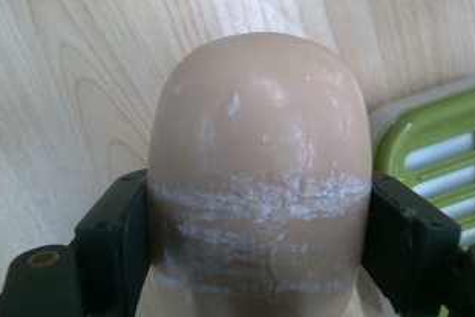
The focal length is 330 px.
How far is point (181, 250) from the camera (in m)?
0.08
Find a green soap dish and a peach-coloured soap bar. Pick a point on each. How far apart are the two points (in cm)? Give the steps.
Green soap dish: at (465, 138), depth ≈ 16.0 cm
Peach-coloured soap bar: at (258, 183), depth ≈ 7.0 cm
Gap in the image plane ≈ 10.9 cm
Depth gap = 16.0 - 7.0 = 9.0 cm
Straight-line distance = sqrt(gap in the image plane^2 + depth gap^2) = sqrt(10.9^2 + 9.0^2) = 14.1 cm
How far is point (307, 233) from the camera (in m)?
0.07
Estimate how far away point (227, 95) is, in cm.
7.0
